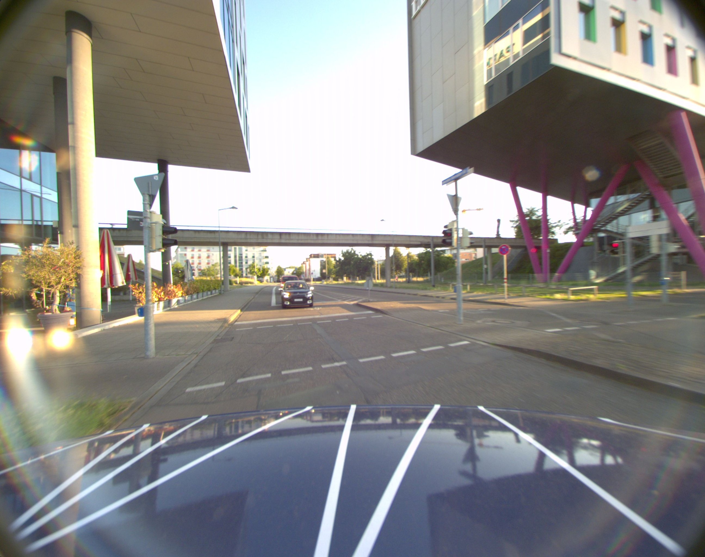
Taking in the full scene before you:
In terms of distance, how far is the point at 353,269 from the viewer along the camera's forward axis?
45.6m

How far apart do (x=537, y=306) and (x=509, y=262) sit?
41850 mm

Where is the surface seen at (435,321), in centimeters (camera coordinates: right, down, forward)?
(267, 132, 809)

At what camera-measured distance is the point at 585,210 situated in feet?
126

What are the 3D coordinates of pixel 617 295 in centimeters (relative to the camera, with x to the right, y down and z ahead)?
(1655, 90, 1554)

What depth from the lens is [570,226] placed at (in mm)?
55355

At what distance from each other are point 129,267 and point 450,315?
24.8 m

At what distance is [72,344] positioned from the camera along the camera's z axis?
263 inches

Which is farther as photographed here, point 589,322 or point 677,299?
point 677,299

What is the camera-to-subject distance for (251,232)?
2809 cm

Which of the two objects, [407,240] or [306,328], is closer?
[306,328]

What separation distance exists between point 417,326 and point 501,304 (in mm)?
8679

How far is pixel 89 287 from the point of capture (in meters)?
8.43

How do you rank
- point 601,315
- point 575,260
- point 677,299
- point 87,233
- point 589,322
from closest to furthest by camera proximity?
point 589,322 < point 87,233 < point 601,315 < point 677,299 < point 575,260

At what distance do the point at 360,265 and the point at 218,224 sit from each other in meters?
24.8

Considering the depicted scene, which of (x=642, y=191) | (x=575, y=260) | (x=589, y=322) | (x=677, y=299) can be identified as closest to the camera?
(x=589, y=322)

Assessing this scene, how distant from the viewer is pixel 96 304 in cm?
859

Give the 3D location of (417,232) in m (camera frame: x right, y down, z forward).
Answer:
(8.91, -6.77, 34.75)

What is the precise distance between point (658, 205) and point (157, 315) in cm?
3942

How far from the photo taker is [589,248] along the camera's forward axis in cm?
3541

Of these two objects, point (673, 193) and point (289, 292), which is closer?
point (289, 292)

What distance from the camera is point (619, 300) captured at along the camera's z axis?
1351cm

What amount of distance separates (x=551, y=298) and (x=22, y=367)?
2065cm
